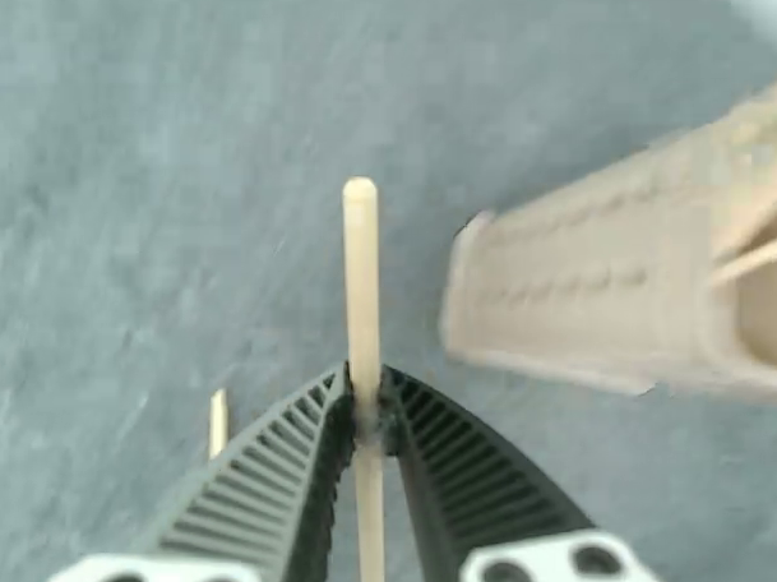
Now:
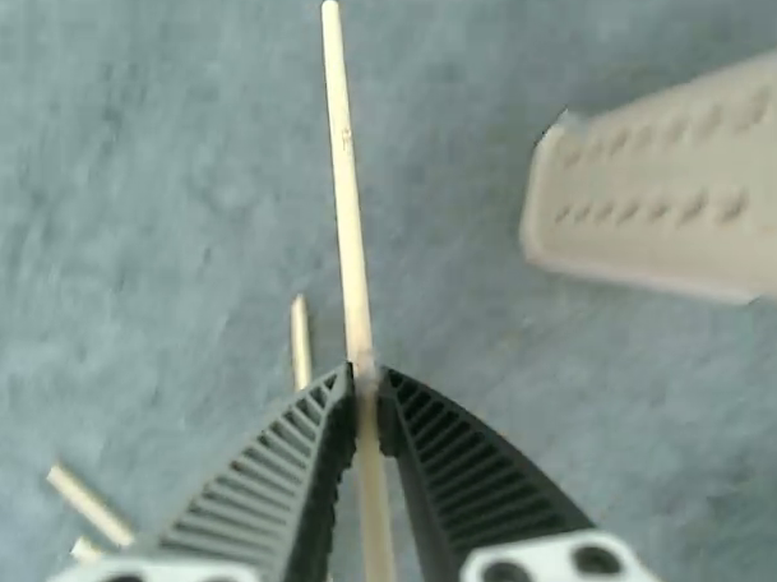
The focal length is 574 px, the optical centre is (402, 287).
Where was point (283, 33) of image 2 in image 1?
[221, 131]
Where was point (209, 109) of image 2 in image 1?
[141, 195]
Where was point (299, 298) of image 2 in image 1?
[220, 390]
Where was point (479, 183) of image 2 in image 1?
[402, 276]
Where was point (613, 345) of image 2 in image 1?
[528, 433]
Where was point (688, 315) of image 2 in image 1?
[593, 405]
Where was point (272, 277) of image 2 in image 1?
[194, 364]
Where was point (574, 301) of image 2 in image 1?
[492, 391]
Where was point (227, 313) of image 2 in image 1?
[143, 402]
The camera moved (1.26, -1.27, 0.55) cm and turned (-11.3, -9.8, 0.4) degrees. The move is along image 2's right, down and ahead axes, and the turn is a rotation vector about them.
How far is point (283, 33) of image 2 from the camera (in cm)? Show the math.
Same point in image 1: (221, 131)
Lens distortion: small
With the camera's turn undone = (221, 131) rotated by (11.3, 9.8, -0.4) degrees = (314, 11)
Disparity in x = 314 − 283 = 31 px
Pixels from centre = 314 − 402 = -88 px
Depth = (focal length × move right − pixels from centre × move ahead) / disparity = (574 × 1.26 − (-88) × 0.55) / 31 = (723.24 − (-48.4)) / 31 = 771.64 / 31 = 24.9 cm
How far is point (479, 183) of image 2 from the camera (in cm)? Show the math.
Same point in image 1: (402, 276)
Lens distortion: small
With the camera's turn undone = (402, 276) rotated by (11.3, 9.8, -0.4) degrees = (502, 159)
Disparity in y = 159 − 183 = -24 px
Pixels from centre = 159 − 287 = -128 px
Depth = (focal length × move down − pixels from centre × move ahead) / disparity = (574 × (-1.27) − (-128) × 0.55) / (-24) = (-728.98 − (-70.4)) / (-24) = -658.58 / (-24) = 27.4 cm
